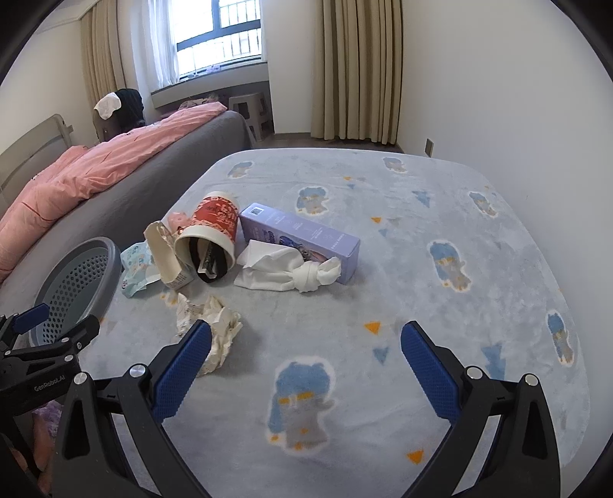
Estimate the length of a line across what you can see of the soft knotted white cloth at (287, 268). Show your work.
Real size ≈ 4.7 cm
Edge pixels: (284, 290), (292, 247)
Apparent size = √((292 - 284)² + (290 - 247)²) = 44 px
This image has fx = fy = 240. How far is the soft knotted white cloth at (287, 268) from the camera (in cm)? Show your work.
Depth = focal length · real size / apparent size = 240 · 4.7 / 44 = 25.6 cm
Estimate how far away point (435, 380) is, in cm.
7.1
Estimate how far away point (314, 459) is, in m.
0.132
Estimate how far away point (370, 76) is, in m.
1.336
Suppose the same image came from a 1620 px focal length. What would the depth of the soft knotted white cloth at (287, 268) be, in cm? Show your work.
Depth = focal length · real size / apparent size = 1620 · 4.7 / 44 = 173.0 cm
